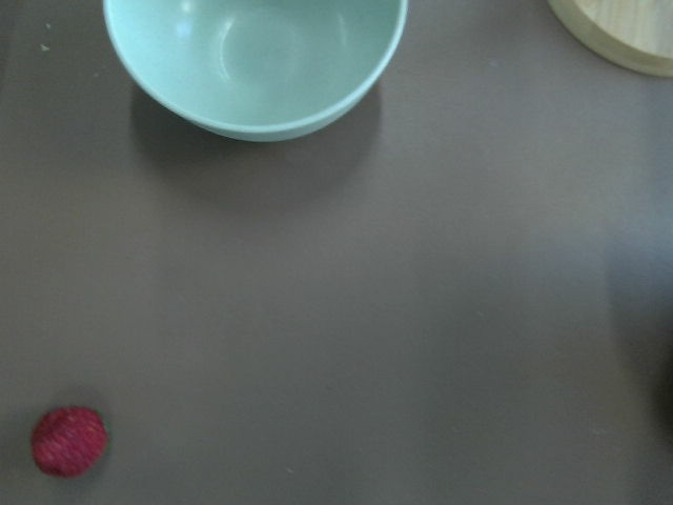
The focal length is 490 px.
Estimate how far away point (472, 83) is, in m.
0.272
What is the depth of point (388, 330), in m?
0.251
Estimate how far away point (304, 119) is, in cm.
21.0
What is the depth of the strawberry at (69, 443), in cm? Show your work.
True size ≈ 3.0 cm
Edge pixels: (69, 407), (69, 477)
Apparent size = 477 - 407 = 70 px
Depth = focal length * true size / apparent size = 490 * 3.0 / 70 = 21.0 cm
